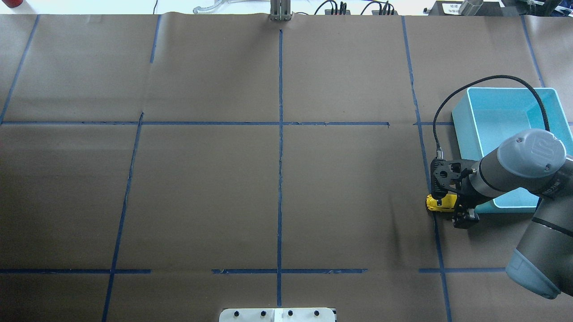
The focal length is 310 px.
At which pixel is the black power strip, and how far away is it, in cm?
(343, 9), 112.6 cm
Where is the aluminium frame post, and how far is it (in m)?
(280, 10), 0.993 m
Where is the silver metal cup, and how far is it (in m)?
(467, 7), 1.077 m
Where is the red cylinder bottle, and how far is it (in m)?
(11, 3), 1.161 m
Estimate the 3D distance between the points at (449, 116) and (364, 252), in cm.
47.1
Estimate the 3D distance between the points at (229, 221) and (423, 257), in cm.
48.8
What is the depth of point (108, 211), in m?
0.801
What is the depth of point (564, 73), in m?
0.973
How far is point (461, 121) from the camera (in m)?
0.849
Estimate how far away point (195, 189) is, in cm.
82.6
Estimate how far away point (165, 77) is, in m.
0.946
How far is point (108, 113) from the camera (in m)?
0.901
